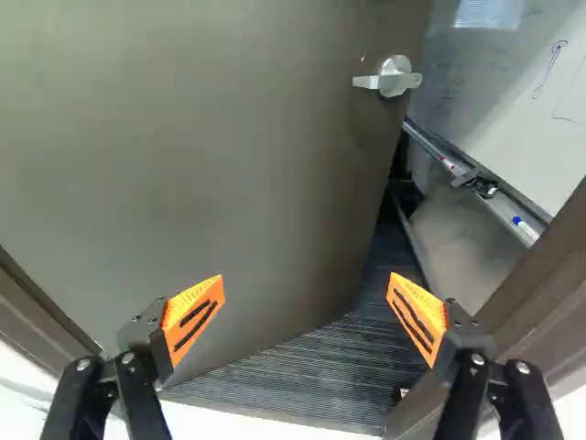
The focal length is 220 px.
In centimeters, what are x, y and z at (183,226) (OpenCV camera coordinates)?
(-27.4, -0.6, 51.1)

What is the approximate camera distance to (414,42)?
496 millimetres

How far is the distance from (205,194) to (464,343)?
501mm

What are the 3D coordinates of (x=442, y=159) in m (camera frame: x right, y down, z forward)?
(0.697, -0.344, 1.060)

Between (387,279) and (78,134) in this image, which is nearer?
(78,134)

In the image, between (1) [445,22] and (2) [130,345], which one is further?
(1) [445,22]

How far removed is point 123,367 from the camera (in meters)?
0.097

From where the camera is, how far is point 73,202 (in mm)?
395

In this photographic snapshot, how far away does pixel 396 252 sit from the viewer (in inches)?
60.19

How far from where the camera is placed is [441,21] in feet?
3.965

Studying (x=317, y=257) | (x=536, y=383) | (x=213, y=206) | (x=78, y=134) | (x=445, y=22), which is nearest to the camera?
(x=536, y=383)

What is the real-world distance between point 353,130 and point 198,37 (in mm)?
371

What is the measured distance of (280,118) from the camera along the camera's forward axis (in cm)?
46.4

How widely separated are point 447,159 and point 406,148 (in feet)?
4.428

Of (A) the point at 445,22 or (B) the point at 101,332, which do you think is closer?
(B) the point at 101,332

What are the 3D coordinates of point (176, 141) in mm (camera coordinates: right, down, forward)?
(-235, -166, 410)

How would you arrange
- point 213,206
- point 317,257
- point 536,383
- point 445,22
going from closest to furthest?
point 536,383 < point 213,206 < point 317,257 < point 445,22

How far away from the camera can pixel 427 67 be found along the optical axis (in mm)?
1363

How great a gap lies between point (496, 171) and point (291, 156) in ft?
2.590

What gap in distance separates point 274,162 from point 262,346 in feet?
2.663

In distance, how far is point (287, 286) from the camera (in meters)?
0.798

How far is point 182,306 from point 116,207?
427 millimetres

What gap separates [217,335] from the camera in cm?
79.3
